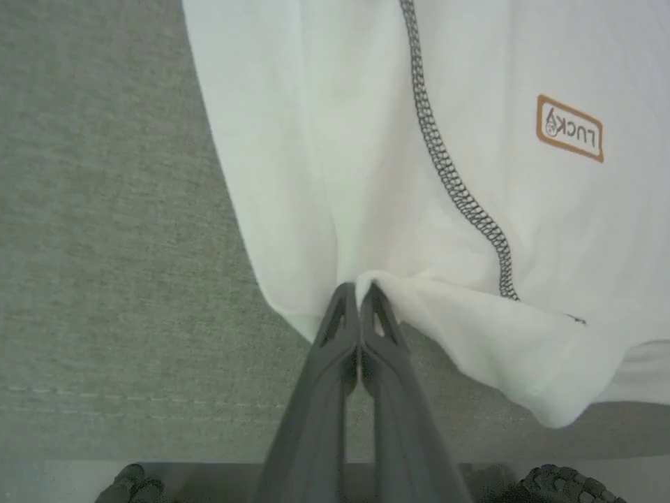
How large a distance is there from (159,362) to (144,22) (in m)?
0.11

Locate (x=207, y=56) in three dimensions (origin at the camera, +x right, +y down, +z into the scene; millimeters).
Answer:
(-43, -66, 117)

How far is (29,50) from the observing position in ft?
0.34

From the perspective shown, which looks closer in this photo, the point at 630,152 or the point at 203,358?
the point at 203,358

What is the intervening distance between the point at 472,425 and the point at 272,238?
0.406 feet

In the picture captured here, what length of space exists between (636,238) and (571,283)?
5.2cm

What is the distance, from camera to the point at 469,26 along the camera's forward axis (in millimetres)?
141

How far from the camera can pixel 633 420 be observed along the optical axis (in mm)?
175

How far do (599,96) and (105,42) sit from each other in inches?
8.44

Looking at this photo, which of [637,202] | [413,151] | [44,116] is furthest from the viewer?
[637,202]

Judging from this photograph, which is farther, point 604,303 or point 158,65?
point 604,303

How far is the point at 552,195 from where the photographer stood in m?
0.15

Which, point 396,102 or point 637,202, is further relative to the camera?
point 637,202

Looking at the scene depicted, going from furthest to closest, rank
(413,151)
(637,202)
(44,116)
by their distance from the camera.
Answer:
(637,202) > (413,151) > (44,116)

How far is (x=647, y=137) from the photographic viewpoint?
16.7 centimetres

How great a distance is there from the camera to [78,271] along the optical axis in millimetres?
112

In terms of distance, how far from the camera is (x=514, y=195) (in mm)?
143

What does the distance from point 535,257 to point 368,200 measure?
8.3 cm

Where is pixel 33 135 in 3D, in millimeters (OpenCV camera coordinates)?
(-87, -33, 103)

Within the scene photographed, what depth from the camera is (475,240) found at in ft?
0.45

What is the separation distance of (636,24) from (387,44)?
0.17 meters

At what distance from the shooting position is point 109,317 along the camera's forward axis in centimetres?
11.4

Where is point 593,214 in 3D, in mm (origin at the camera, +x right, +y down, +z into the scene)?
(125, -18, 153)
